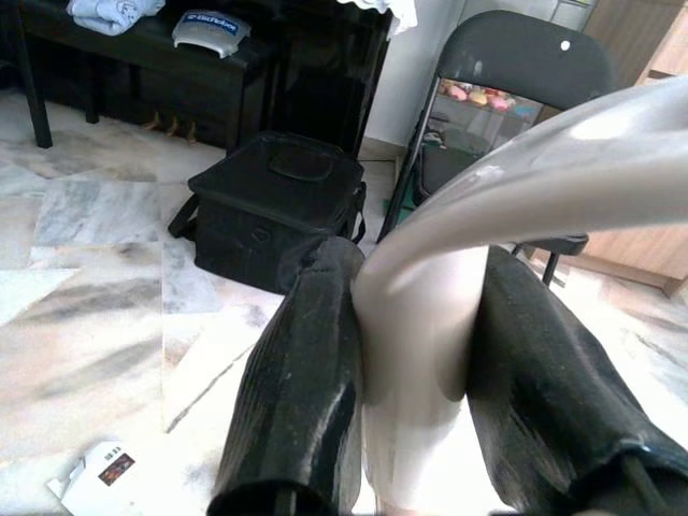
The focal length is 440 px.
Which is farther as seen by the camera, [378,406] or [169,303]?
[169,303]

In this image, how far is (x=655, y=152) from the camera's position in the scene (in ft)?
0.200

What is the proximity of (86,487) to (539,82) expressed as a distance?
1166 millimetres

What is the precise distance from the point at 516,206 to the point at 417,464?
0.055 metres

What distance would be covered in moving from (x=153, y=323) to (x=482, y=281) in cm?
96.2

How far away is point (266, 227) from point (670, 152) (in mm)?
920

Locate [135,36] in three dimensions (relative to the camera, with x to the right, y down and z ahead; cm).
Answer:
(-52.0, -52.1, 106.5)

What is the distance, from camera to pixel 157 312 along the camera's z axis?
93.6 centimetres

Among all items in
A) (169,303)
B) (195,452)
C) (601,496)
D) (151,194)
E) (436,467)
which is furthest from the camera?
(151,194)

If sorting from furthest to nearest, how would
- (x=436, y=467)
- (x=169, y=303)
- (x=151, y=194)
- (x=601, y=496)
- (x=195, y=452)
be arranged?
(x=151, y=194), (x=169, y=303), (x=195, y=452), (x=436, y=467), (x=601, y=496)

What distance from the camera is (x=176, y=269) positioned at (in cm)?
104.6

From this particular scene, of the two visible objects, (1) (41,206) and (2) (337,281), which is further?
(1) (41,206)

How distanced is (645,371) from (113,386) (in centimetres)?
130.1

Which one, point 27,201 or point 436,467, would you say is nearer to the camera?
point 436,467

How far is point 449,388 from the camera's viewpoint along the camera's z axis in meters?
0.075

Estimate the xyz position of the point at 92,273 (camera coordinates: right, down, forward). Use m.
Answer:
(-0.577, 0.058, 0.978)

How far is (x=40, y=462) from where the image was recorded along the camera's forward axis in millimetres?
676

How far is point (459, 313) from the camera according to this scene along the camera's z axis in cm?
6.5

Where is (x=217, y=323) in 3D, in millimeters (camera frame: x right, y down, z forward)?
(-285, 164, 950)

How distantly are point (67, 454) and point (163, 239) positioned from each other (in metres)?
0.557

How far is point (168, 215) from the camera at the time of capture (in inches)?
47.22

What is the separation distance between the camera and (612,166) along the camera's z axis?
0.063 meters

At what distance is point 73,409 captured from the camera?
0.751 meters
